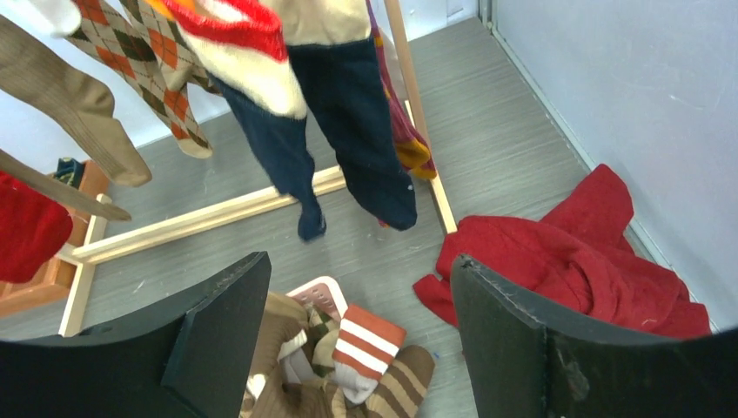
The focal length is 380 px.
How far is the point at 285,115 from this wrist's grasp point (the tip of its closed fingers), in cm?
7.8

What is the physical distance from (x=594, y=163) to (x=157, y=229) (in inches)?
25.40

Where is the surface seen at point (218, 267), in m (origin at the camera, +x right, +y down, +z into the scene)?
(-0.222, 0.082, 0.568)

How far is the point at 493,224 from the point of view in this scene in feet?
1.44

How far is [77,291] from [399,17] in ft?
2.06

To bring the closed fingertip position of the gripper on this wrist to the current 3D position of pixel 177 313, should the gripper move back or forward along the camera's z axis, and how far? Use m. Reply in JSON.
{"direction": "back", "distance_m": 0.065}

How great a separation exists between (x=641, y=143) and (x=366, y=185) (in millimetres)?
324

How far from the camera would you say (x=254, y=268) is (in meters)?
0.13

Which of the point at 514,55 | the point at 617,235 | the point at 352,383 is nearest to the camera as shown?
the point at 352,383

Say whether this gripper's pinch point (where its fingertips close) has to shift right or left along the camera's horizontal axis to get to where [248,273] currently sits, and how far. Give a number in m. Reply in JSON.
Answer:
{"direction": "left", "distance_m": 0.035}

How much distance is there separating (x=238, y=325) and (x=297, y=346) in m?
0.27

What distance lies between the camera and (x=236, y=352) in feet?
0.37

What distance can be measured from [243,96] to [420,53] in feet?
1.89

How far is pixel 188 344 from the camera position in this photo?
3.26 inches

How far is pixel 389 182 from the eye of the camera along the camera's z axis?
0.30 metres

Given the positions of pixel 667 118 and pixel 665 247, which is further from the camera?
pixel 665 247

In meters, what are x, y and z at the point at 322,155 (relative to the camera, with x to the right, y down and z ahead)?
(-0.069, -0.096, 0.623)

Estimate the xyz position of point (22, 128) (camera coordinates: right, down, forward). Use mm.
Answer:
(-650, -162, 707)

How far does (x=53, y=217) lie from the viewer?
35.1cm

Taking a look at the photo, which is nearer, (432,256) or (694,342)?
(694,342)

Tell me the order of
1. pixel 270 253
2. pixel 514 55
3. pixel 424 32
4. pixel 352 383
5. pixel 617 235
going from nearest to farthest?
pixel 352 383 < pixel 617 235 < pixel 270 253 < pixel 514 55 < pixel 424 32

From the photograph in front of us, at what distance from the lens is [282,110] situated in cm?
17.5

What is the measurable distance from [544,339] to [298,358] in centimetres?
33.4

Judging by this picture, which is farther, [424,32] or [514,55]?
[424,32]

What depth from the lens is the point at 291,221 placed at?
572 millimetres

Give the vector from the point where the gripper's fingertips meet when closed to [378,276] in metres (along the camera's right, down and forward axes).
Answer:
(0.021, 0.064, 0.341)

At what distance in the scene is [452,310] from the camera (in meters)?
0.43
